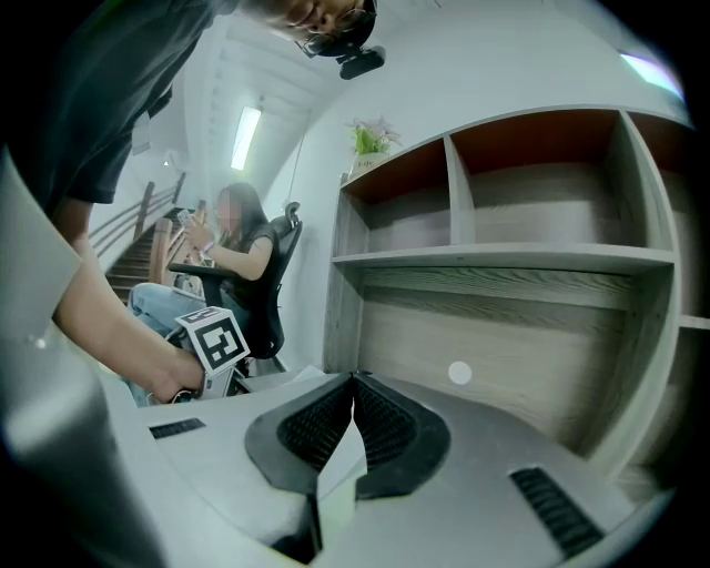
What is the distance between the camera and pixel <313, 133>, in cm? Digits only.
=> 97.8
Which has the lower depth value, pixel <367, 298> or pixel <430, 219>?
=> pixel <430, 219>
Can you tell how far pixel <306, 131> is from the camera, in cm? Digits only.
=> 109.7
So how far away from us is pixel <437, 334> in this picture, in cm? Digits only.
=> 35.0
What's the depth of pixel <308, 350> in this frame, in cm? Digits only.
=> 84.6
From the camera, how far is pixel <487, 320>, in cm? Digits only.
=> 27.3
